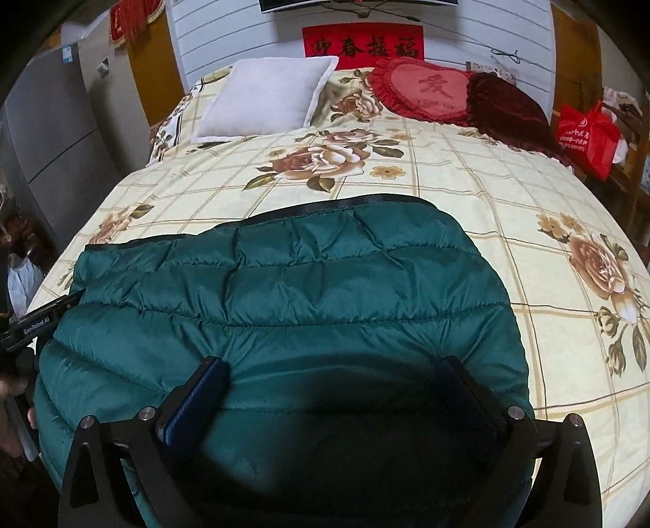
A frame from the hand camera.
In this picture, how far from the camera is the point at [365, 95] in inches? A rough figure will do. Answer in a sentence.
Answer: I'd estimate 29 inches.
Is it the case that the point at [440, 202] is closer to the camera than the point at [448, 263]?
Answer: no
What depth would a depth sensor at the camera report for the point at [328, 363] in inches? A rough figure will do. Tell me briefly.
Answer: Roughly 4 inches.
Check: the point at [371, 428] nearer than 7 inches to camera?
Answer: yes
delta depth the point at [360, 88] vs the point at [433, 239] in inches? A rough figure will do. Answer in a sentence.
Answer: The point at [360, 88] sits 23 inches further back.
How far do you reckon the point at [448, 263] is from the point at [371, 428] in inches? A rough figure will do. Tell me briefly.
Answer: Best guess: 4 inches.
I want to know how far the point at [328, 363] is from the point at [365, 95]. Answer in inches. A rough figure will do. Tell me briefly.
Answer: About 39 inches.
